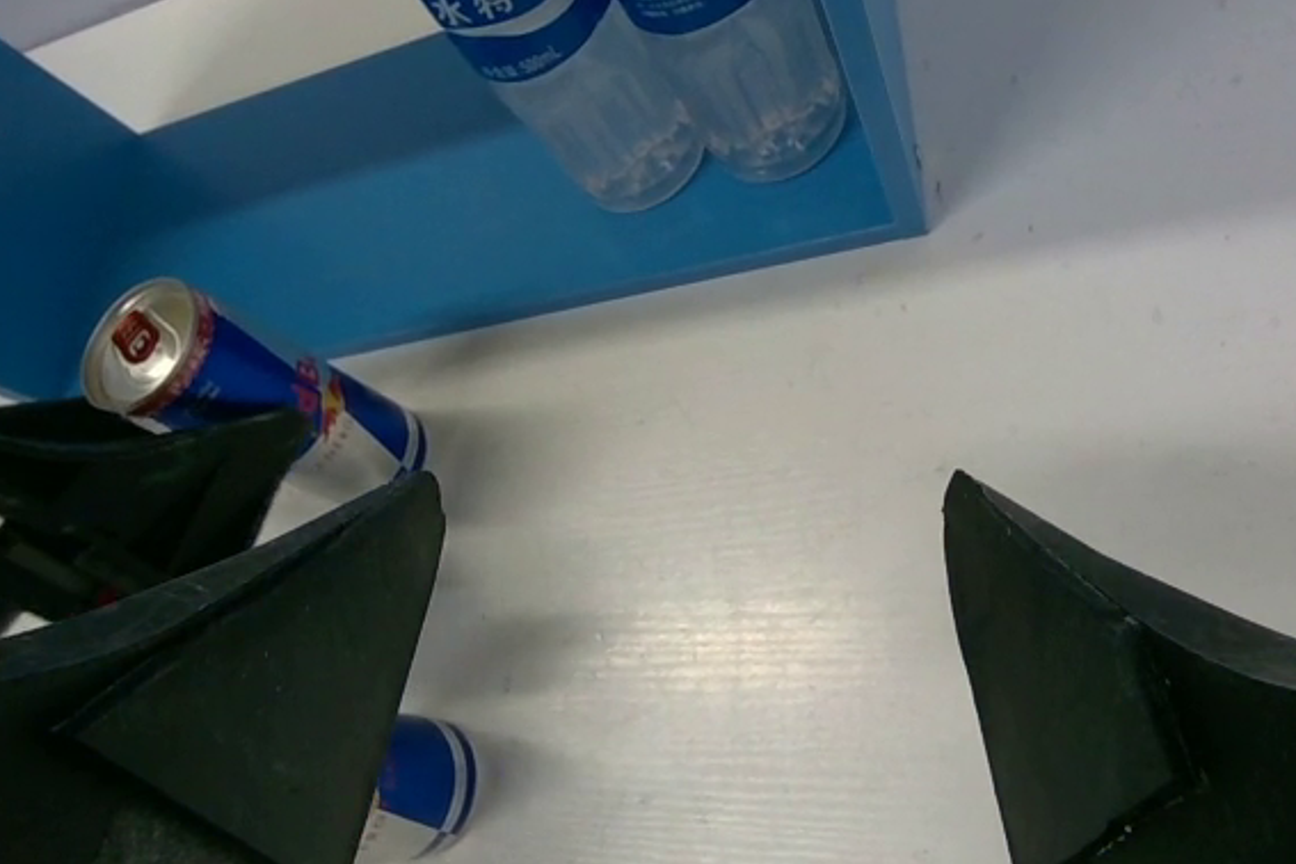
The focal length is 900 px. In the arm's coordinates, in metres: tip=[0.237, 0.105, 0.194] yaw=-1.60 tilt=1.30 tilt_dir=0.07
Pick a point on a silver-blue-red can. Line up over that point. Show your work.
Silver-blue-red can: at (177, 364)
Spot straight below the gripper: (907, 644)
Offset right in the picture ≈ -0.217 m
Offset up in the picture ≈ 0.086 m
Picture right, in the arm's axes = (cos(yaw), sin(yaw)) = (cos(-1.60), sin(-1.60)) = (-0.029, -1.000)
Picture up, in the arm's axes = (-sin(yaw), cos(yaw)) = (1.000, -0.029)
Move = offset right * picture right + offset up * picture up = -0.217 * (-0.029, -1.000) + 0.086 * (1.000, -0.029) = (0.092, 0.215) m
New position = tip + move = (0.237, 0.105) + (0.092, 0.215) = (0.329, 0.320) m
Length of the move = sqrt(0.092^2 + 0.215^2) = 0.234 m
Lined up before moving (within 0.02 m)? 0.234 >= 0.02, so no
